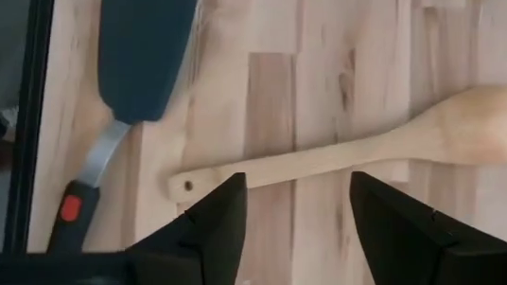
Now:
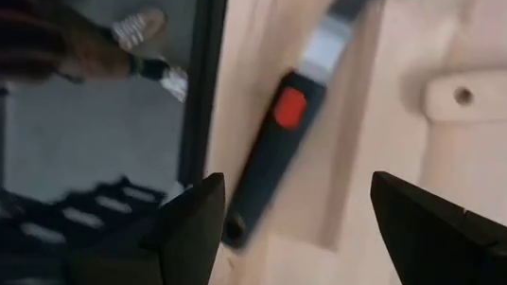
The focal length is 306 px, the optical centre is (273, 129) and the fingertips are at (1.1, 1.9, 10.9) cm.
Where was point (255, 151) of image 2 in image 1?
[52, 241]
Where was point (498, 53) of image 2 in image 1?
[205, 157]
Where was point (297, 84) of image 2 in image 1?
[76, 191]
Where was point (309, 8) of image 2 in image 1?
[95, 134]
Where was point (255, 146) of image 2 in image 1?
[52, 237]
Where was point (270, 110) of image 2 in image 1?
[59, 212]
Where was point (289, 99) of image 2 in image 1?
[70, 203]
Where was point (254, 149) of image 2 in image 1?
[52, 239]
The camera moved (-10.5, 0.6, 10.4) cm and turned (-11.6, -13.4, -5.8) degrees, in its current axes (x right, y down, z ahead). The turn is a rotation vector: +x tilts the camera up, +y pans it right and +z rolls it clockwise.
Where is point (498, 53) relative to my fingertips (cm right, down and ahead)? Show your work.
Match in image 1: (205, 157)
Lens distortion: small
Without the rotation = (205, 157) rotated by (11.6, 13.4, 5.8) degrees = (278, 91)
Parallax in x = 278 − 498 = -220 px
Pixels from centre = 278 − 273 = 5 px
Depth = (focal length × move right − pixels from centre × move ahead) / parallax = (306 × (-10.5) − 5 × 10.4) / (-220) = (-3213 − 52) / (-220) = -3265 / (-220) = 14.8 cm
Right of the camera = (x − centre x) × depth / focal length = (498 − 273) × 14.8 / 306 = 10.9 cm
Down from the camera = (y − centre y) × depth / focal length = (53 − 129) × 14.8 / 306 = -3.7 cm
From the fingertips = (right, down, depth) − fingertips = (10.9, -3.7, 14.8) − (1.1, 1.9, 10.9) = (9.8, -5.6, 3.9) cm
Is that point where the fingertips would close? no
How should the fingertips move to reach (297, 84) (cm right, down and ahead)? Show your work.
Match in image 1: (76, 191)
Lens distortion: small
Without the rotation = (76, 191) rotated by (11.6, 13.4, 5.8) degrees = (166, 110)
Parallax in x = 166 − 297 = -131 px
Pixels from centre = 166 − 273 = -107 px
Depth = (focal length × move right − pixels from centre × move ahead) / parallax = (306 × (-10.5) − (-107) × 10.4) / (-131) = (-3213 − (-1112.8)) / (-131) = -2100.2 / (-131) = 16.0 cm
Right of the camera = (x − centre x) × depth / focal length = (297 − 273) × 16.0 / 306 = 1.3 cm
Down from the camera = (y − centre y) × depth / focal length = (84 − 129) × 16.0 / 306 = -2.4 cm
From the fingertips = (right, down, depth) − fingertips = (1.3, -2.4, 16.0) − (1.1, 1.9, 10.9) = (0.2, -4.3, 5.1) cm
Is that point where the fingertips would close? no
